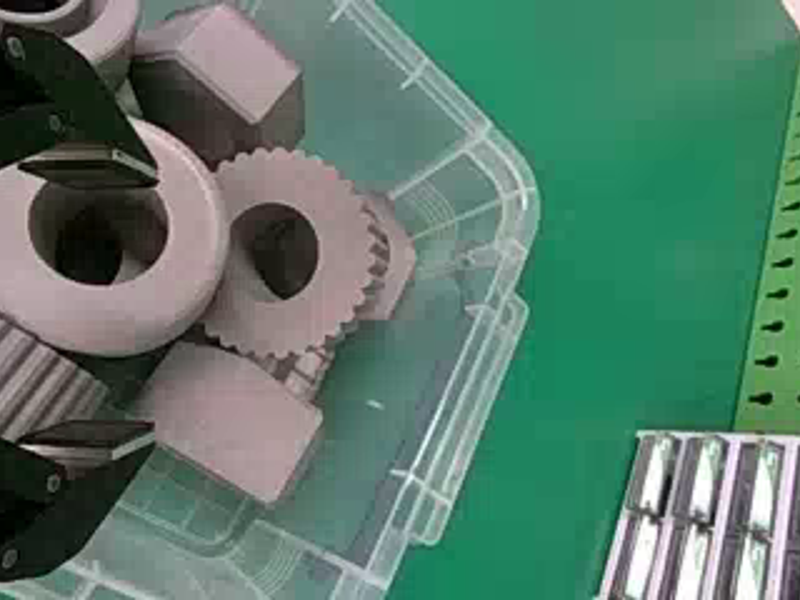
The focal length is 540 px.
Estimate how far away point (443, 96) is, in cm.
28.1
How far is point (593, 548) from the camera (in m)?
0.475
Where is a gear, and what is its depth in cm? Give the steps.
Pixel: (306, 193)
Edge pixels: (288, 354), (308, 157)
Size in the image = √((308 − 288)² + (354 − 157)²) = 198 px
True size ≈ 9.7 cm
Distance from the camera = focal length × true size / size in the image = 540 × 9.7 / 198 = 26.5 cm
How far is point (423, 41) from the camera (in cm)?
48.1
